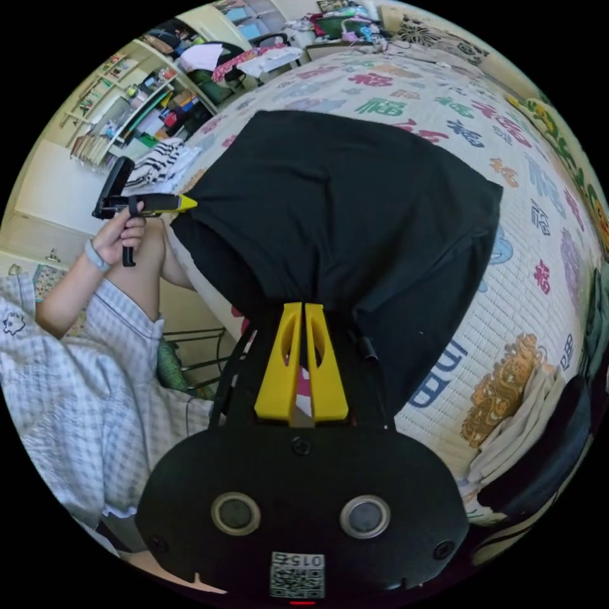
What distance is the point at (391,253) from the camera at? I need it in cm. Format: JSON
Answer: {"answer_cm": 15.1}
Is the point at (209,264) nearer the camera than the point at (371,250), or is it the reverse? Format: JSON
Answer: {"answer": "point at (371,250)"}
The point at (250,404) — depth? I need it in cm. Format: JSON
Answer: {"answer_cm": 6.1}
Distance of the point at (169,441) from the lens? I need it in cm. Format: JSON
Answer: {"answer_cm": 16.0}
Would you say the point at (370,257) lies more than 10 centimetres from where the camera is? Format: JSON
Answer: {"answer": true}
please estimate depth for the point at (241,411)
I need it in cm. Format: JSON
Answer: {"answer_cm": 5.8}
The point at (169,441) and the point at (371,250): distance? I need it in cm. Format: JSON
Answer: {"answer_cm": 34.9}
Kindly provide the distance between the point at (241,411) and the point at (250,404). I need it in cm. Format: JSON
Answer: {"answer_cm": 0.5}
